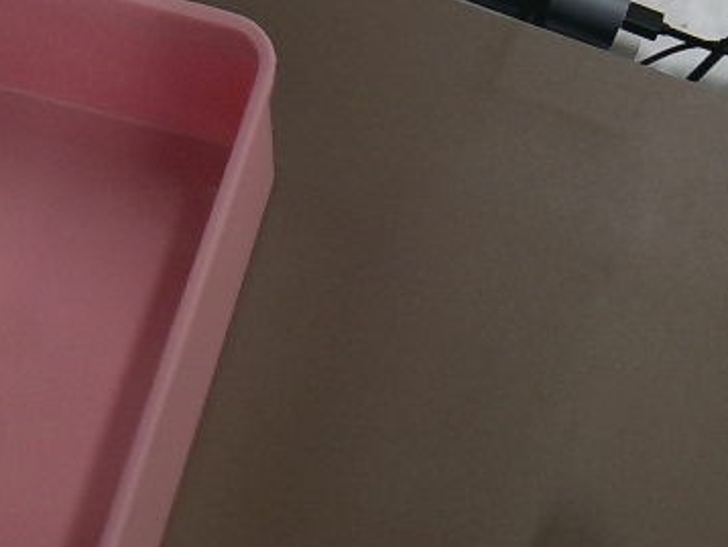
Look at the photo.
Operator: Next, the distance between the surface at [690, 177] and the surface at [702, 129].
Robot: 2.1 centimeters
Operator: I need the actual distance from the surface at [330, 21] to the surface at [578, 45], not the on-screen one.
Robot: 9.8 centimeters
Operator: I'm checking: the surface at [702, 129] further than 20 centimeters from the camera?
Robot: yes
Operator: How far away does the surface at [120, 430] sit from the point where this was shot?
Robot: 33.5 centimeters
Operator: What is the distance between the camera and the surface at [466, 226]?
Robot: 34.8 centimeters
